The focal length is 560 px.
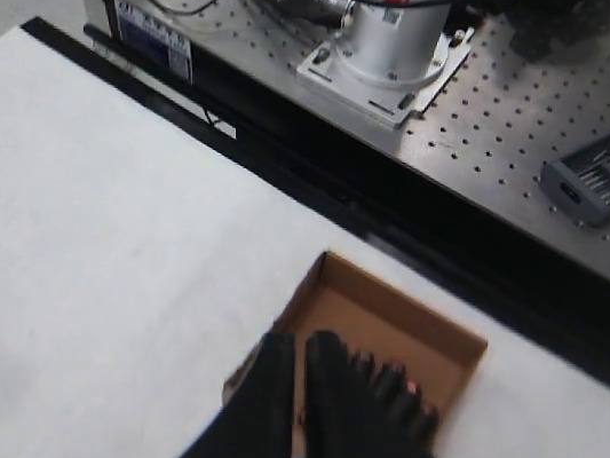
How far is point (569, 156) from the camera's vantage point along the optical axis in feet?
1.72

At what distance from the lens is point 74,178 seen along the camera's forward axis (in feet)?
1.78

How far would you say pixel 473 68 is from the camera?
1.993ft

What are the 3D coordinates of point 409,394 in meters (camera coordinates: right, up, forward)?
(0.081, -0.129, 0.450)

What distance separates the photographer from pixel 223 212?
1.770 ft

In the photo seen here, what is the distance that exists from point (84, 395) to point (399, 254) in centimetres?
29.8

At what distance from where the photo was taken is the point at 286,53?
1.926ft

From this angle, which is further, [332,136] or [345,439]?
[332,136]

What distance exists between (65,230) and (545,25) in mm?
576

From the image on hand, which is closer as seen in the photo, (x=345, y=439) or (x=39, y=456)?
(x=345, y=439)

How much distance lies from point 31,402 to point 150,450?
3.92 inches

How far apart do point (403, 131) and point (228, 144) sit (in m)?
0.18

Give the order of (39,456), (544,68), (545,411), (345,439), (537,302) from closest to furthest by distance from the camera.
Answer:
(345,439), (39,456), (545,411), (537,302), (544,68)

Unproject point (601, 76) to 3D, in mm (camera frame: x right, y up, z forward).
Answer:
(328, 169, 622)

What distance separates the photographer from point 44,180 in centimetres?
53.8

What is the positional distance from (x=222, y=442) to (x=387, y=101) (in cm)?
51.6

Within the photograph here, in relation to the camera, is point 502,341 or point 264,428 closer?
point 264,428

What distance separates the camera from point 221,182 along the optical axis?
0.56 metres

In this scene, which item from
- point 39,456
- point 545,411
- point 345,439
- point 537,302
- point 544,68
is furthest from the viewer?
point 544,68

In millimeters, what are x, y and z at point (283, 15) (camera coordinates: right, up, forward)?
(-24, 239, 617)

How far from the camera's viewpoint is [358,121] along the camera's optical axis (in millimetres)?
550

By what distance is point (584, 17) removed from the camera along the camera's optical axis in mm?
675

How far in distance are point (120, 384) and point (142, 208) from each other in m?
0.16
